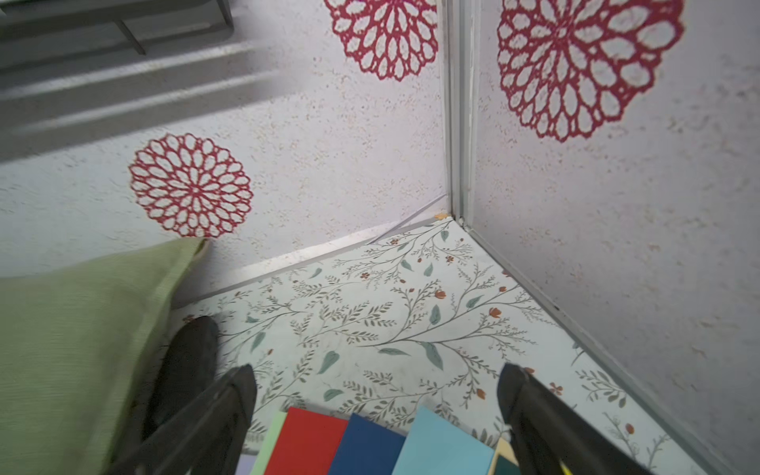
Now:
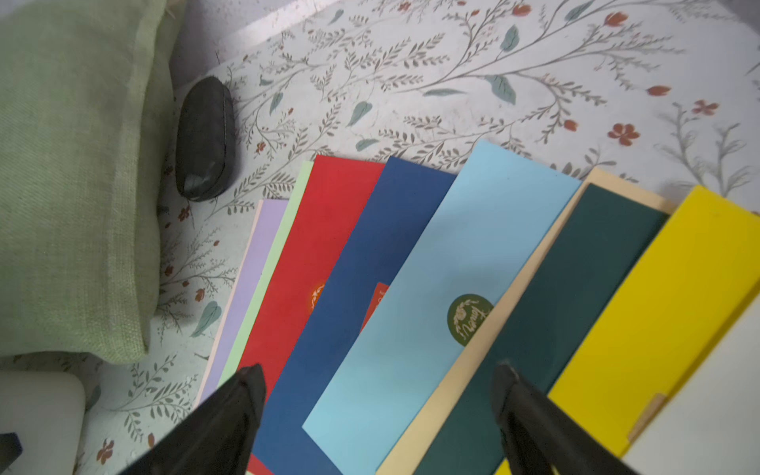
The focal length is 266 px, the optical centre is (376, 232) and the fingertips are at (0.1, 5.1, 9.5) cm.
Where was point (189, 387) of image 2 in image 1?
out of view
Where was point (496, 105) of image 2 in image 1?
[430, 368]
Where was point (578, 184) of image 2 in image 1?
[491, 453]
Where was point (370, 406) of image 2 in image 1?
out of view
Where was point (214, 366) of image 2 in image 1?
out of view
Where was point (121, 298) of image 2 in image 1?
out of view
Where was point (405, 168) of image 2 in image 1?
[364, 427]
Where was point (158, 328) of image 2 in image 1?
out of view
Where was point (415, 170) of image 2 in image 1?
[372, 430]
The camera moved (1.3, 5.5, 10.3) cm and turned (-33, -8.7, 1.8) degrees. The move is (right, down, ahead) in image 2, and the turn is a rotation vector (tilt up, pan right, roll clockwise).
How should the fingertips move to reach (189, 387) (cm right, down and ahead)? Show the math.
Match in image 1: out of view, so can't triangulate
Estimated depth ≈ 21.4 cm
Right of the camera ≈ -15.1 cm
Down from the camera ≈ 11.6 cm
From the fingertips = (right, down, depth) − fingertips = (-15.1, 11.6, 21.4) − (0.1, 5.1, 9.5) = (-15.2, 6.5, 11.9) cm
Between the fingers? no
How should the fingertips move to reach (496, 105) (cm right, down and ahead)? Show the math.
Match in image 1: (430, 368)
Lens distortion: small, but non-square pixels can throw off triangulation
Estimated depth ≈ 22.2 cm
Right of the camera ≈ 10.0 cm
Down from the camera ≈ -9.9 cm
From the fingertips = (right, down, depth) − fingertips = (10.0, -9.9, 22.2) − (0.1, 5.1, 9.5) = (9.9, -15.0, 12.7) cm
Between the fingers? no
